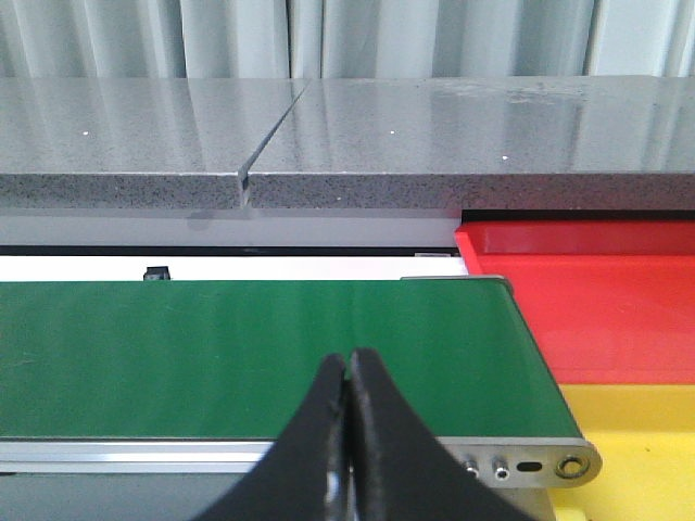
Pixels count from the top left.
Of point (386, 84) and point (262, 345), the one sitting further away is point (386, 84).
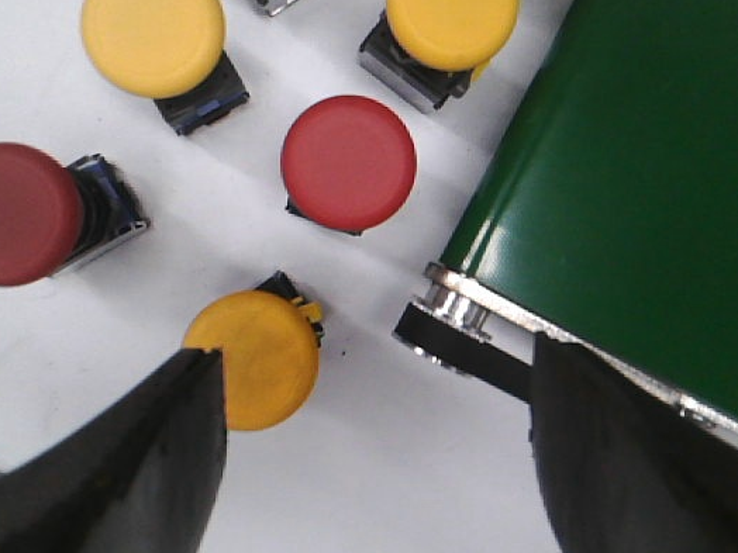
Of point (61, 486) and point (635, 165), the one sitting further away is point (635, 165).
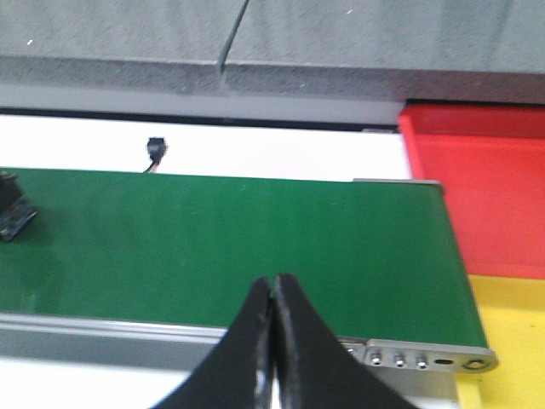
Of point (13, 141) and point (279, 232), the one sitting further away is point (13, 141).
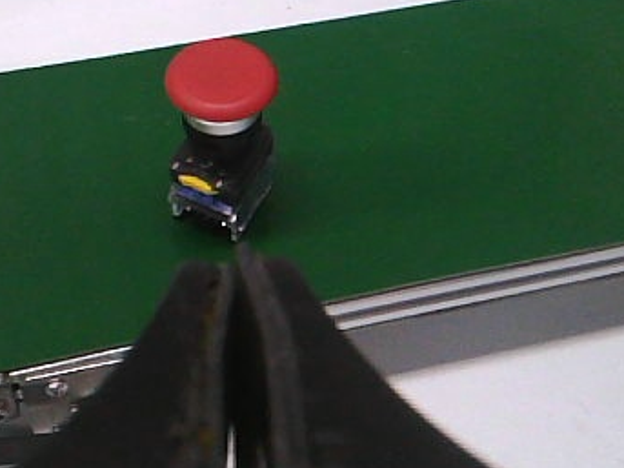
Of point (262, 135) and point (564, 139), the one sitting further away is point (564, 139).
